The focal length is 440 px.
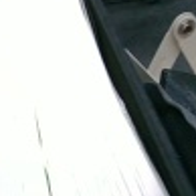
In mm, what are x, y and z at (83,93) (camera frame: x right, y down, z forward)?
(-4, -1, 102)

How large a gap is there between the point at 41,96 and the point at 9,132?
0.043 ft

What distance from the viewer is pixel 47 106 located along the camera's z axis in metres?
0.099

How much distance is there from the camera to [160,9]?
1.775m

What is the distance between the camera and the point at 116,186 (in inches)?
3.31

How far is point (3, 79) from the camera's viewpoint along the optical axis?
0.105m

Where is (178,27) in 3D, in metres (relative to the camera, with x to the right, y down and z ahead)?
(0.038, -0.035, 0.229)

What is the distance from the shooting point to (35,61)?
11.2 cm

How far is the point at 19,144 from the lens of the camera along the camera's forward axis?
0.297ft

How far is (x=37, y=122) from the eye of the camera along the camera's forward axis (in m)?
0.096

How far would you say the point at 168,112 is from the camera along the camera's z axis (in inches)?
3.98

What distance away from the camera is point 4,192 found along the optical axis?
0.082m

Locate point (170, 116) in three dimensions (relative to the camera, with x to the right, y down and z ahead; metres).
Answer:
(0.015, 0.004, 0.101)
